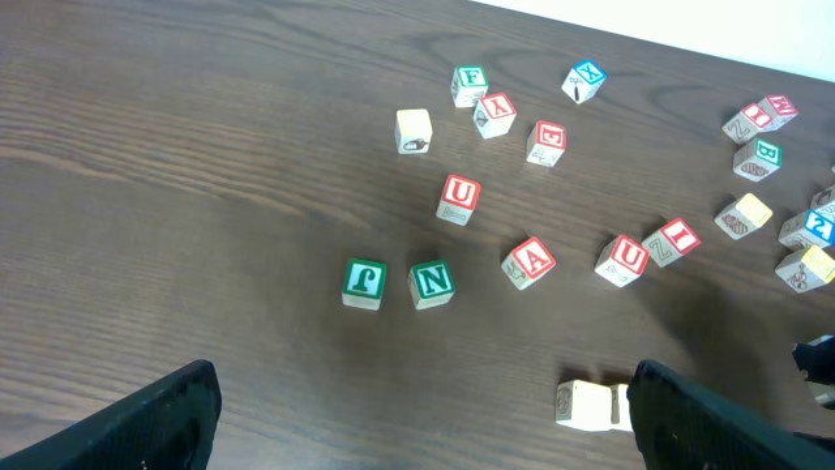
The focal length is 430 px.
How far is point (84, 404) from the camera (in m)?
0.295
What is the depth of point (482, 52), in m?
0.502
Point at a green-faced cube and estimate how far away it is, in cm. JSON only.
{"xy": [363, 286], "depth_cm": 32.8}
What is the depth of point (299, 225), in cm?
37.6
